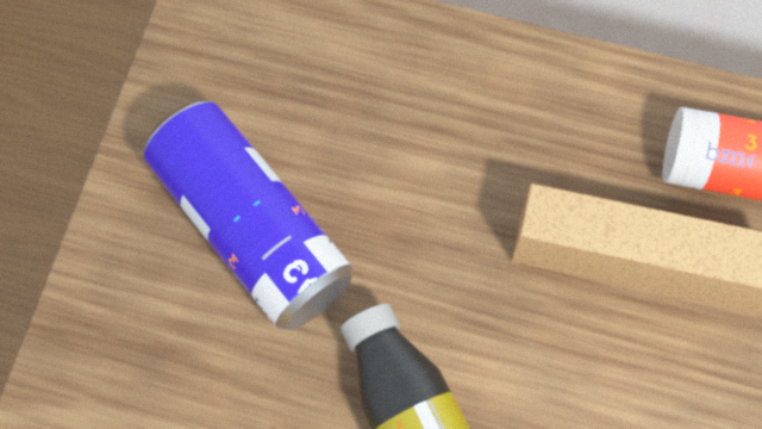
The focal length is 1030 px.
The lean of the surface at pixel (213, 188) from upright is 74°.
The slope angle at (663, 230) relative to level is 0°.
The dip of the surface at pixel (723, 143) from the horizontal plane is 8°.
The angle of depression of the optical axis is 72°.
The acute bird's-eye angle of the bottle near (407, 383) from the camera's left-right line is 64°.
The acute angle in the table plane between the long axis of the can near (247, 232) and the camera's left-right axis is 51°.
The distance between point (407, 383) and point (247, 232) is 11.7 cm.
